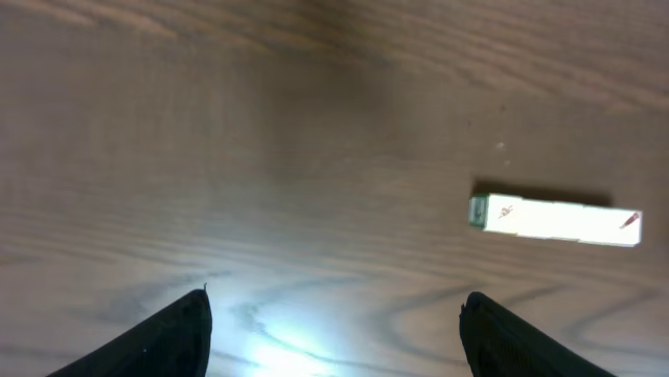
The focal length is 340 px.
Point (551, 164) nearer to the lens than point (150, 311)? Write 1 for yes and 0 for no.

0

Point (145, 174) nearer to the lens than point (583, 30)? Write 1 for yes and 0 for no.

1

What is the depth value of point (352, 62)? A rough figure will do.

Its depth is about 29cm.

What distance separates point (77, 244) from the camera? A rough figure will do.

It's roughly 25cm from the lens.

